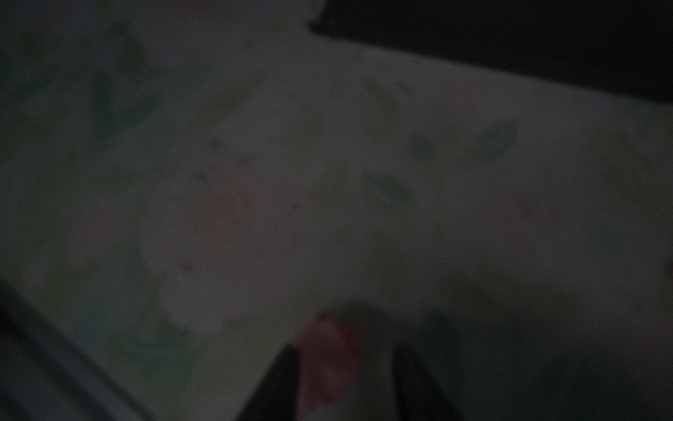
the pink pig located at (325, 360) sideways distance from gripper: left 7 mm
